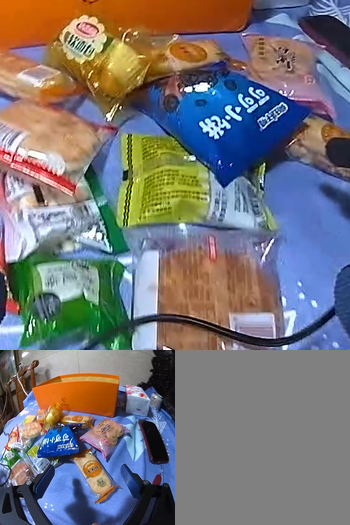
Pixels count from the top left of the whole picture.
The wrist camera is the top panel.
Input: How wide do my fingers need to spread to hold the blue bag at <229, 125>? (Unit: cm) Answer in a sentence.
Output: For the blue bag at <229, 125>, the width is 8.6 centimetres.
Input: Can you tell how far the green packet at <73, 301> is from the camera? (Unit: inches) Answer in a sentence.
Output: Relative to the camera, the green packet at <73, 301> sits at a depth of 6.7 inches.
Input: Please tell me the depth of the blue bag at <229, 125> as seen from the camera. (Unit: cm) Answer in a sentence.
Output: Relative to the camera, the blue bag at <229, 125> sits at a depth of 26.0 centimetres.
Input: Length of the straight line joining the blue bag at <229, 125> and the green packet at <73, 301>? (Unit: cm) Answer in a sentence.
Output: The blue bag at <229, 125> and the green packet at <73, 301> are 14.9 centimetres apart.
